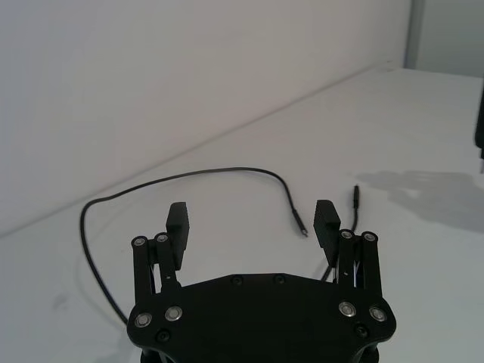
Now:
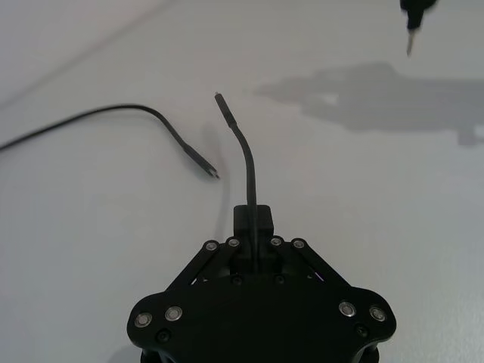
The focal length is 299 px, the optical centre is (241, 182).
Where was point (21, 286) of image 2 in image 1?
[199, 262]
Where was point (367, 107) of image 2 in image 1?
[443, 205]
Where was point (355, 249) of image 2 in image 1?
[401, 296]
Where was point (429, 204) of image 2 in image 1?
[469, 283]
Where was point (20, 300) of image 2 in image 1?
[198, 269]
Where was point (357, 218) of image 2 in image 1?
[409, 278]
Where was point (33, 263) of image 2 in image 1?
[205, 252]
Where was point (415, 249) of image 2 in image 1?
[446, 308]
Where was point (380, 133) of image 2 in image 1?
[446, 226]
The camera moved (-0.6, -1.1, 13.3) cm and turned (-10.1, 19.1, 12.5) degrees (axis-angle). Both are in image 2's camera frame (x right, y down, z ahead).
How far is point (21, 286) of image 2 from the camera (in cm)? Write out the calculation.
In image 1: (199, 262)
Lens distortion: small
Corrected for the turn = (199, 262) rotated by (10.1, -19.1, -12.5) degrees = (107, 231)
Shift in x = 107 - 21 = 86 px
Pixels from centre = 107 - 241 = -134 px
Depth = (focal length * move right - pixels from centre * move ahead) / shift = (299 * (-0.6) - (-134) * 13.3) / 86 = (-179.4 - (-1782.2)) / 86 = 1602.8 / 86 = 18.6 cm
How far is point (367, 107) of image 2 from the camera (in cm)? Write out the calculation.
In image 1: (443, 205)
Lens distortion: small
Corrected for the turn = (443, 205) rotated by (10.1, -19.1, -12.5) degrees = (318, 124)
Shift in x = 318 - 367 = -49 px
Pixels from centre = 318 - 241 = 77 px
Depth = (focal length * move right - pixels from centre * move ahead) / shift = (299 * (-0.6) - 77 * 13.3) / (-49) = (-179.4 - 1024.1) / (-49) = -1203.5 / (-49) = 24.6 cm
